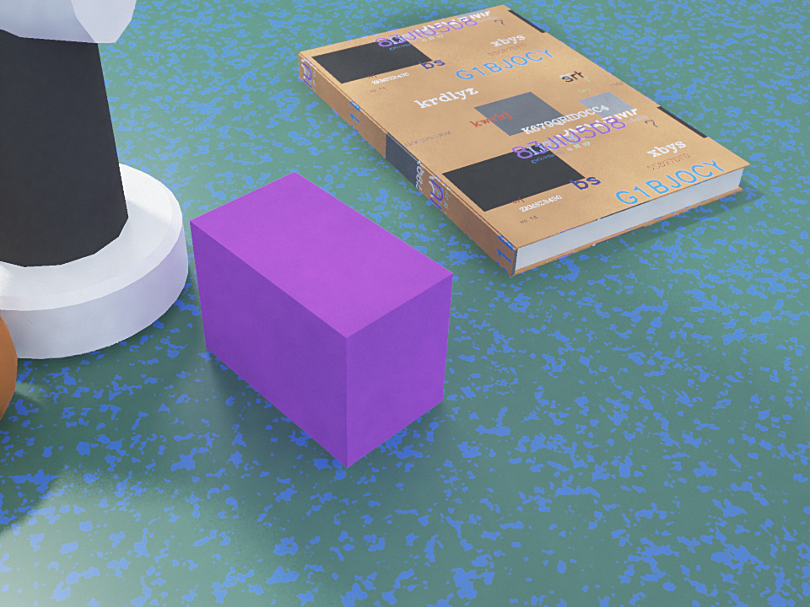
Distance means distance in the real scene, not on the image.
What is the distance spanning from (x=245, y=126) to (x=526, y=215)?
0.615 ft

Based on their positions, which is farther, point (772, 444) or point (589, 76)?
point (589, 76)

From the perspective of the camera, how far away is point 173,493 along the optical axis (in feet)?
1.237

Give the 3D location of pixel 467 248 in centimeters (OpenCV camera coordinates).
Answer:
(3.2, -2.8, 50.0)

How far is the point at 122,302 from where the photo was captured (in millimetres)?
424

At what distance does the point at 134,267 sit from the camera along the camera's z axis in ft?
1.393

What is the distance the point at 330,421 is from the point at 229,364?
2.70 inches

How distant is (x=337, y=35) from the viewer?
0.678 m

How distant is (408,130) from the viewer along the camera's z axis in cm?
55.3

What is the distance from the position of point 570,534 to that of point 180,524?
144 mm

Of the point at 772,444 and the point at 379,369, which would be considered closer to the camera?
the point at 379,369

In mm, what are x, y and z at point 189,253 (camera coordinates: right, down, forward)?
(-106, -25, 490)

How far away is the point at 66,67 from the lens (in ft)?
1.240

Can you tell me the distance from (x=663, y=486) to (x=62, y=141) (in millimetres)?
271

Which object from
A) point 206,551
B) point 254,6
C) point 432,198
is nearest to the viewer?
point 206,551

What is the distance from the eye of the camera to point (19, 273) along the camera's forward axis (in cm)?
41.8

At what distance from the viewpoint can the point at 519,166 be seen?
1.732 feet

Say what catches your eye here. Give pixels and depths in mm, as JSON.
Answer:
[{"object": "book", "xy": [519, 134], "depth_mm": 553}]
